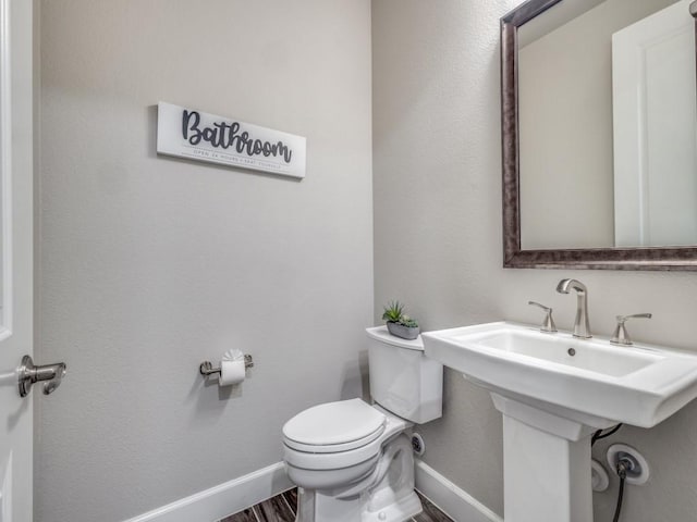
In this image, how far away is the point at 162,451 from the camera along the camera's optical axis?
4.14 feet

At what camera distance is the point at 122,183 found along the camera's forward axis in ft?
3.91

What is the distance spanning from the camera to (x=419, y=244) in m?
1.55

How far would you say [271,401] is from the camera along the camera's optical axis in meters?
1.51

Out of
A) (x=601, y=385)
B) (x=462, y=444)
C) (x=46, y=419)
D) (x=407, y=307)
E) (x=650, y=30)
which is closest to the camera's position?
(x=601, y=385)

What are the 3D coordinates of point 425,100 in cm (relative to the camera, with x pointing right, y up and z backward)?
(38, 79, -152)

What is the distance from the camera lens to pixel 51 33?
1.08 m

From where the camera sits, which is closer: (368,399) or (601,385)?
(601,385)

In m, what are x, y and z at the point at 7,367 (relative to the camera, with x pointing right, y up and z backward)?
(-0.53, -0.16, -0.48)

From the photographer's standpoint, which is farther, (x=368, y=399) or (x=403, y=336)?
(x=368, y=399)

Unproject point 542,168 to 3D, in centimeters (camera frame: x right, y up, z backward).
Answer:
(69, 33, -111)

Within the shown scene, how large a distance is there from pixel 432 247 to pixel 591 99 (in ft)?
2.51

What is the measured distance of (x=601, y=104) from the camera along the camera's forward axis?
964mm

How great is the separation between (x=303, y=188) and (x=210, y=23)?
2.65 feet

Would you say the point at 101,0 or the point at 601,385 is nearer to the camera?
the point at 601,385

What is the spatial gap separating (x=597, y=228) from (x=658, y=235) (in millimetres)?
144

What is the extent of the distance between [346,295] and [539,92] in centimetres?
124

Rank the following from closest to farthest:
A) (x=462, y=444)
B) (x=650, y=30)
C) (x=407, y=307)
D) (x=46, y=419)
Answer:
(x=650, y=30)
(x=46, y=419)
(x=462, y=444)
(x=407, y=307)

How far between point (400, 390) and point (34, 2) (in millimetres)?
1908

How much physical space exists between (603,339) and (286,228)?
130cm

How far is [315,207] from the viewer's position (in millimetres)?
1647

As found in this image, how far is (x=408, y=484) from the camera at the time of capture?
146 cm

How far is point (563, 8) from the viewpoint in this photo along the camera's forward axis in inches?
41.1
